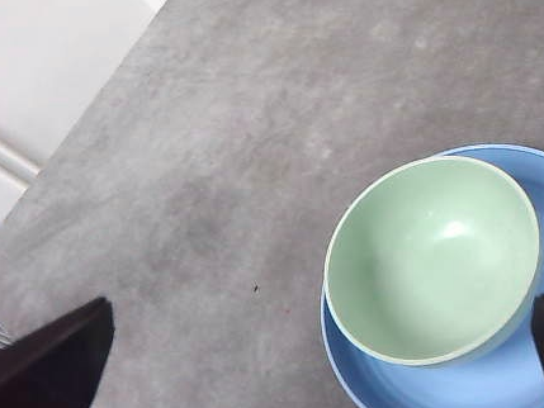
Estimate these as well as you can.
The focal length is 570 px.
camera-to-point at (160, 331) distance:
52.2 cm
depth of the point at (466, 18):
49.8 cm
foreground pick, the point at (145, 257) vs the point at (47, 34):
the point at (145, 257)
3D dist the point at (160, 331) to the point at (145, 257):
9.5 cm
